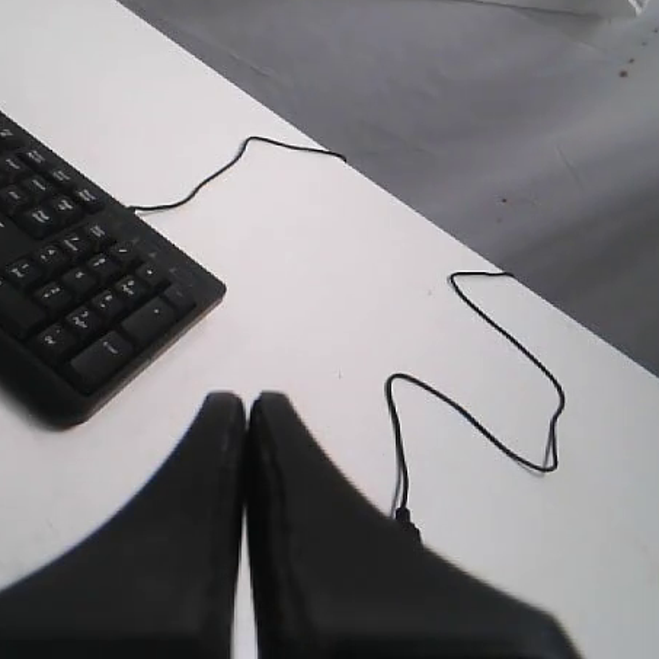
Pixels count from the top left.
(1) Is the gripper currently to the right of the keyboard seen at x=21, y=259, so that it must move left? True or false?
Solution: true
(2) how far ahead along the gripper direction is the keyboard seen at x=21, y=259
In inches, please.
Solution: about 9 inches
